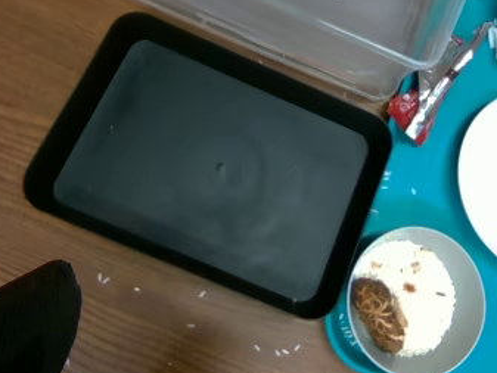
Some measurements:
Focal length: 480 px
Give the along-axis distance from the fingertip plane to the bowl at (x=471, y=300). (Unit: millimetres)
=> 239 mm
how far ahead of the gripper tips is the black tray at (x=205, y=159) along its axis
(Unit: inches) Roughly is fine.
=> 12 in
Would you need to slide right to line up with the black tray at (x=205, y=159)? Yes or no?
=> no
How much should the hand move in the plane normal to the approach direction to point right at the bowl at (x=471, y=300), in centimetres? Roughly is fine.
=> 14 cm right, 26 cm down
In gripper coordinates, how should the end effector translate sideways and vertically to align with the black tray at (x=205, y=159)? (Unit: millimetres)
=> 93 mm left, 150 mm down
